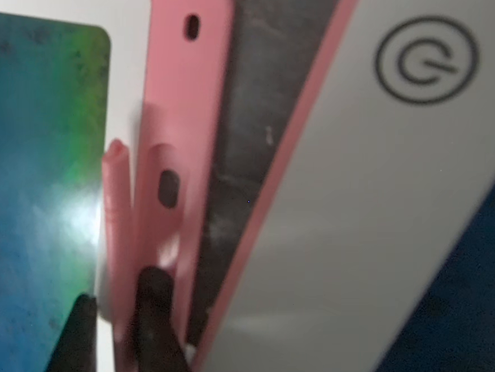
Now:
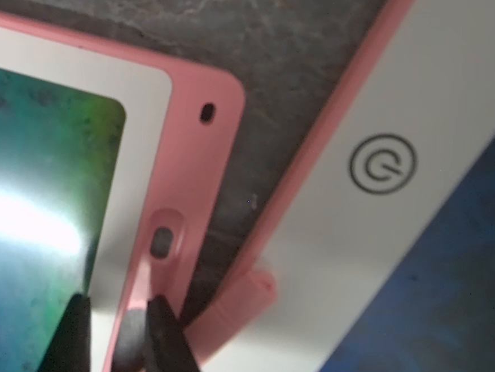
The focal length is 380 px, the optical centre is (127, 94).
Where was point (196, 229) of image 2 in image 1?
[197, 168]
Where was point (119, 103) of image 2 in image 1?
[103, 30]
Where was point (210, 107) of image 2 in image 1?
[194, 18]
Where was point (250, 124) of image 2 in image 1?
[248, 38]
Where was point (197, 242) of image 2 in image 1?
[202, 185]
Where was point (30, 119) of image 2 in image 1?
[33, 60]
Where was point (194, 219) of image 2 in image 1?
[193, 155]
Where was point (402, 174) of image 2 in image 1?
[458, 72]
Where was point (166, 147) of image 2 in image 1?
[156, 74]
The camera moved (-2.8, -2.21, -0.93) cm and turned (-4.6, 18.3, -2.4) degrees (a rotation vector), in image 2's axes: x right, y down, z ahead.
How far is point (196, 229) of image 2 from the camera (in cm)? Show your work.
In image 1: (197, 168)
Lens distortion: small, but non-square pixels can throw off triangulation
Estimated depth ≈ 9.1 cm
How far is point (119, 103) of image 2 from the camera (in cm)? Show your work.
In image 1: (103, 30)
Lens distortion: small
Corrected for the turn = (103, 30) rotated by (4.6, -18.3, 2.4) degrees = (-24, -12)
Disparity in x = -24 − 119 = -143 px
Pixels from centre = -24 − 127 = -151 px
Depth = (focal length × move right − pixels from centre × move ahead) / disparity = (380 × (-2.8) − (-151) × (-0.93)) / (-143) = (-1064 − 140.43) / (-143) = -1204.43 / (-143) = 8.4 cm
